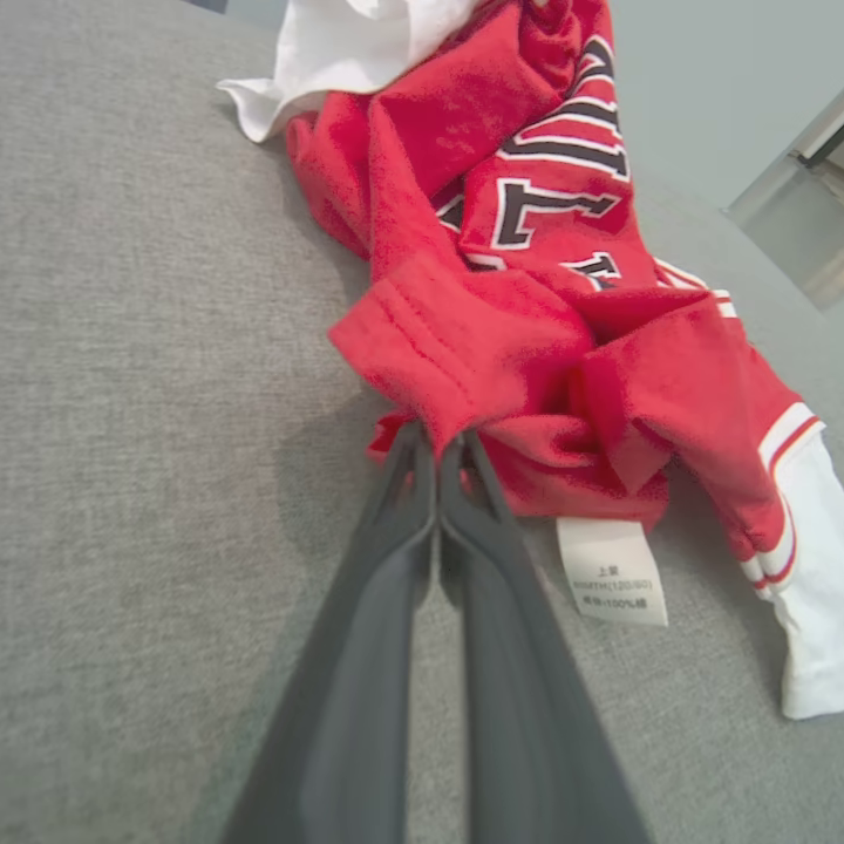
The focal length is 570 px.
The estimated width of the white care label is 0.025 meters.
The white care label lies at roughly 0.161 meters from the camera.
